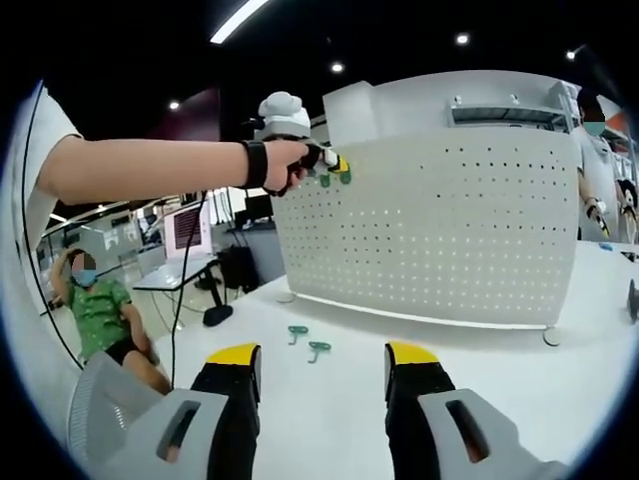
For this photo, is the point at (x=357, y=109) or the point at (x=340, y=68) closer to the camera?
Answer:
The point at (x=340, y=68).
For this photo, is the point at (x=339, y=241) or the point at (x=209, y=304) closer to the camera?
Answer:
The point at (x=339, y=241).
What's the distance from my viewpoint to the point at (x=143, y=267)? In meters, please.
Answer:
2.91 m.
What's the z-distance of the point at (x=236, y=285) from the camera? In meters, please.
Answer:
2.68 m.
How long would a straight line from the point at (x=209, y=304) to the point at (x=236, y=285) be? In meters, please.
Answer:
0.47 m.
